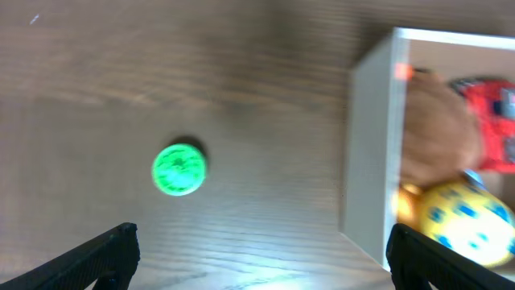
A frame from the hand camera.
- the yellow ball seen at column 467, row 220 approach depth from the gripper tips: 8.1 centimeters
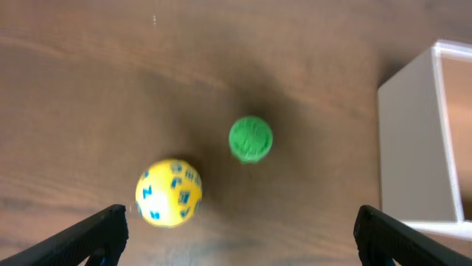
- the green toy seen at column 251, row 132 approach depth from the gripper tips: 18.4 centimeters
